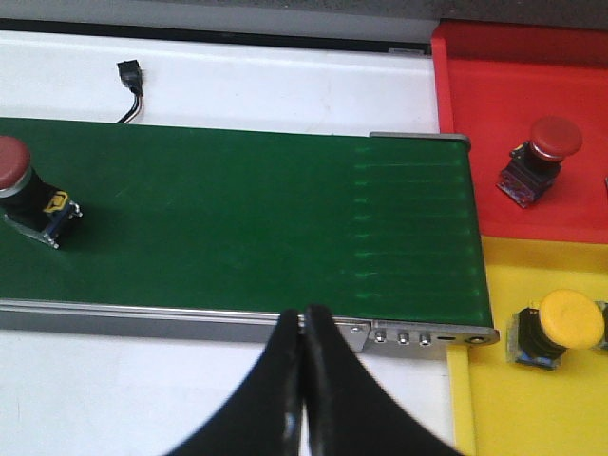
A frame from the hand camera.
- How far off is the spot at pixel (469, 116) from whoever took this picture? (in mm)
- 464 millimetres
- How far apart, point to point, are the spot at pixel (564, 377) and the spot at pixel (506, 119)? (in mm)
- 244 millimetres
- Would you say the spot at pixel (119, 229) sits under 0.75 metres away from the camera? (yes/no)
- yes
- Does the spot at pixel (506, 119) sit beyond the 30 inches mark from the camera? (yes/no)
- no
